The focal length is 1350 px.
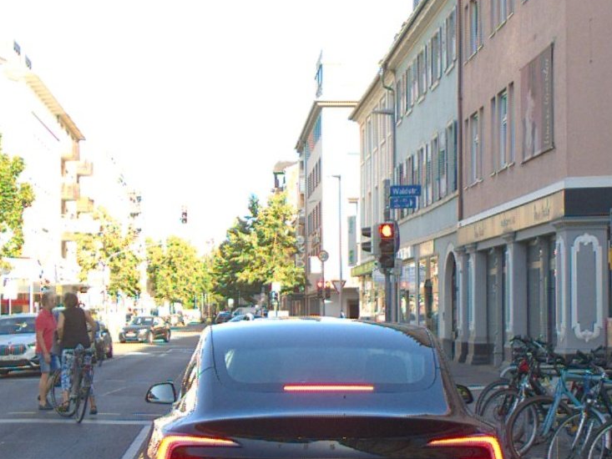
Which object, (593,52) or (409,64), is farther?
(409,64)

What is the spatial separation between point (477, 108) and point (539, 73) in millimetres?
7553

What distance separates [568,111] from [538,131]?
8.05ft

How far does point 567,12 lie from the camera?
1098 inches

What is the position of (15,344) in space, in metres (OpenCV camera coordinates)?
(-7.39, 2.78, 34.04)

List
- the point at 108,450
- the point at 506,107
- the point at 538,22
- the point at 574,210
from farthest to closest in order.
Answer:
the point at 506,107 > the point at 538,22 > the point at 574,210 > the point at 108,450

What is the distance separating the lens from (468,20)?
39.5 m

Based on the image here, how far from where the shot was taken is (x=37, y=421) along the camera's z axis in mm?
18540

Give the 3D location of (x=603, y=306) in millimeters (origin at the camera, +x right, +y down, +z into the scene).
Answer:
(5986, 1495, 27233)

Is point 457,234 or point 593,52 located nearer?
point 593,52

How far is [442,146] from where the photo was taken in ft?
141

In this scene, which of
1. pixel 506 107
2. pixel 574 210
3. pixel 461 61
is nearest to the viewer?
pixel 574 210

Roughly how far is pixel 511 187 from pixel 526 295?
2.59 m

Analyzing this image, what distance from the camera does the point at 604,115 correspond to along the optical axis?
27489mm

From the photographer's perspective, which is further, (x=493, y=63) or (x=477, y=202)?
(x=477, y=202)

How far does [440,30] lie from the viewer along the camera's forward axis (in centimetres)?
4399

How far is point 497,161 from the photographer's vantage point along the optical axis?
1391 inches

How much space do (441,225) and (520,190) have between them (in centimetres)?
1173

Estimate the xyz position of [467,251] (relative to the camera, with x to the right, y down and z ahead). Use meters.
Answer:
(4.70, 0.62, 39.14)

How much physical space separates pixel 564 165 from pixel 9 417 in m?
13.4

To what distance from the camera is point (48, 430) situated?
1724cm

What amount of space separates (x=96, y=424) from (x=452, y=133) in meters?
26.2

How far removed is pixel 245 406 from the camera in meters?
5.77
